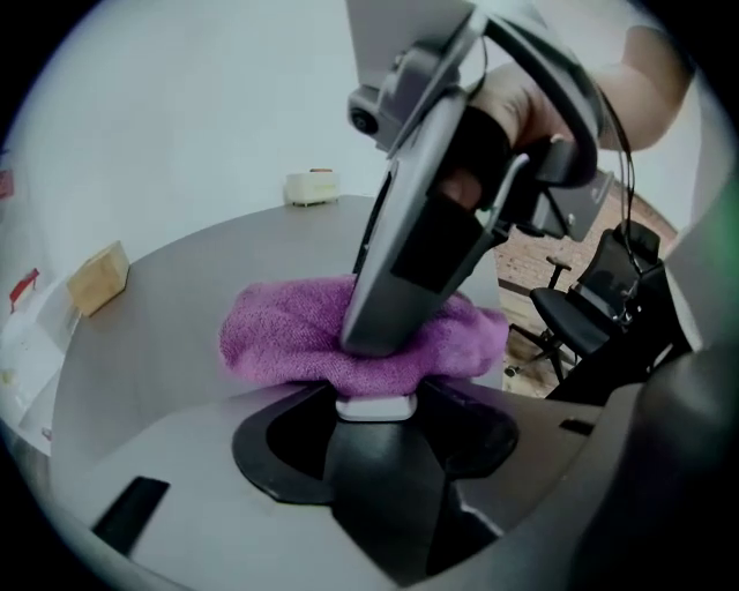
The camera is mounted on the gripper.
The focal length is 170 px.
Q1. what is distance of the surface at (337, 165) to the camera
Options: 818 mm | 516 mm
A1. 818 mm

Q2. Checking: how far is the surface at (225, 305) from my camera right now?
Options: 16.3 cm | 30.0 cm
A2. 16.3 cm

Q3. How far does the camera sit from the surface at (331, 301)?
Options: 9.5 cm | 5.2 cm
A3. 9.5 cm

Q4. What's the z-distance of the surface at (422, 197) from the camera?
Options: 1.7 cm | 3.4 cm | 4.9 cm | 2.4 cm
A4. 4.9 cm

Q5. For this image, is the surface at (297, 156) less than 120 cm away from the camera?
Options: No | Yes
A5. Yes

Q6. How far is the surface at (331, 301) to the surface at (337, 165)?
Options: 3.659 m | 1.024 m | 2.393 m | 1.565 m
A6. 1.024 m

